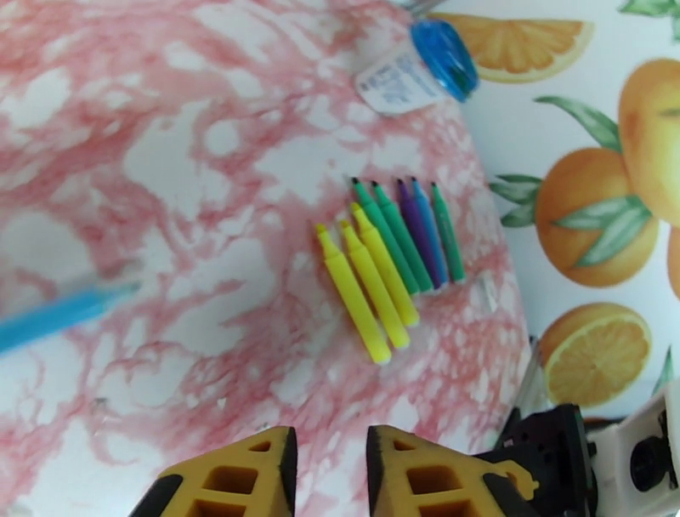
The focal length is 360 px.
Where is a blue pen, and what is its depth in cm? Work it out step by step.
Pixel: (421, 200)
Endpoints: (419, 185), (442, 284)
Span in the image = √((442 - 419)² + (284 - 185)²) = 102 px
Real span ≈ 10.8 cm
Distance from the camera = focal length · real span / span in the image = 360 · 10.8 / 102 = 38.1 cm
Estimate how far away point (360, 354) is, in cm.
28.3
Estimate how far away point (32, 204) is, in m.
0.133
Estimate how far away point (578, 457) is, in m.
0.104
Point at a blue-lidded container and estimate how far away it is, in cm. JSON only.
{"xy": [428, 69], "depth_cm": 28.1}
